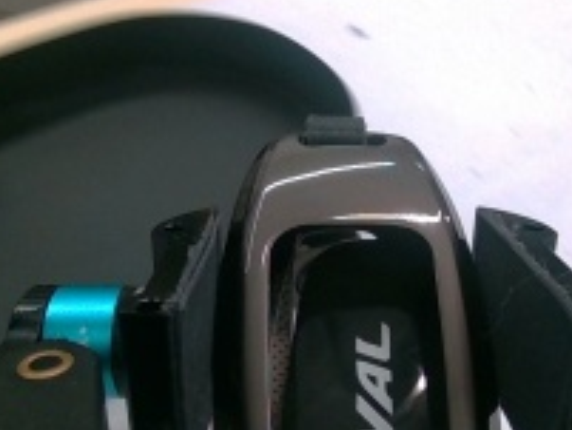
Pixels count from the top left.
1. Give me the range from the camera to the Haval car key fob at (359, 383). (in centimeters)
9.0 centimeters
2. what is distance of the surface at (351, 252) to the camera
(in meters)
0.099 meters
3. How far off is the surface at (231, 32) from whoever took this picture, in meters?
0.293 meters
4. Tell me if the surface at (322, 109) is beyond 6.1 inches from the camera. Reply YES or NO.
YES
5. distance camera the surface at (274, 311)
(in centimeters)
9.5 centimeters
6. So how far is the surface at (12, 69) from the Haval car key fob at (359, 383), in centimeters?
24.0 centimeters
